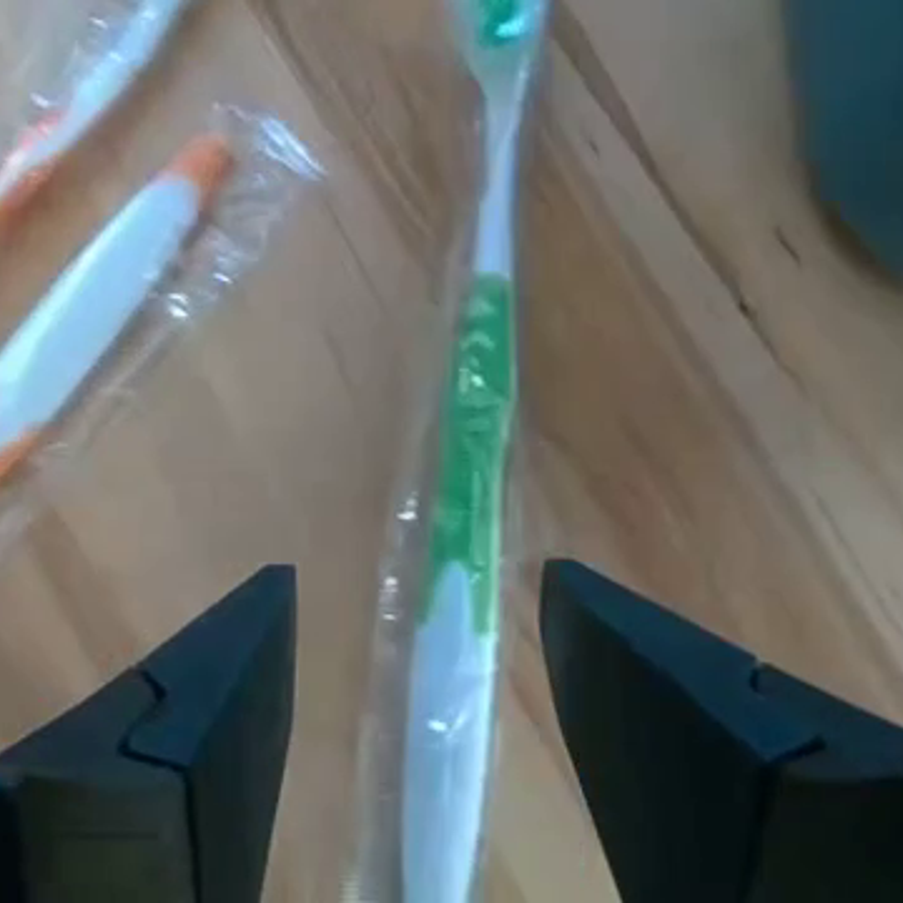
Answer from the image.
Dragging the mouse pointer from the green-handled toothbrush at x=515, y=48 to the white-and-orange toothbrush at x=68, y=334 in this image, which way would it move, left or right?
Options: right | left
left
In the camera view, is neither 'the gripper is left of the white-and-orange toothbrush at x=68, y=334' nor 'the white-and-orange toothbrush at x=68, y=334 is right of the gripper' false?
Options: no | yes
no
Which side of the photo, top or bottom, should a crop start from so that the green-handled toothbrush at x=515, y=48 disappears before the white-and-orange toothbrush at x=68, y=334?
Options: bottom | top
top
